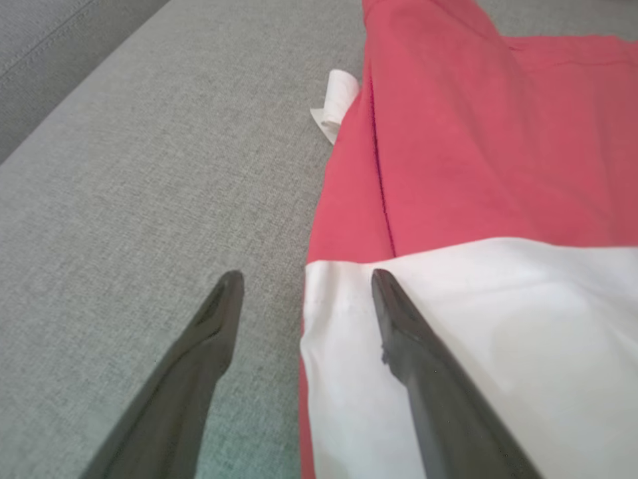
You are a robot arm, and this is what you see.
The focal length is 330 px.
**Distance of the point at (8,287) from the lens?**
131 millimeters

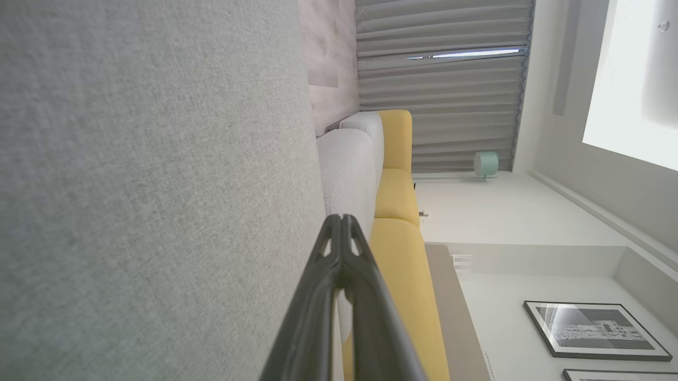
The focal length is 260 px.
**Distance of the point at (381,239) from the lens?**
1496 millimeters

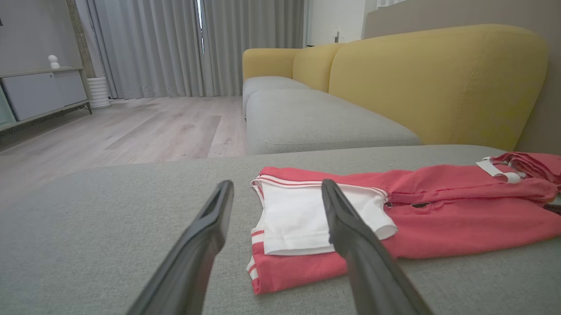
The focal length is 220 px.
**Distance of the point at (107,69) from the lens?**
3179 millimeters

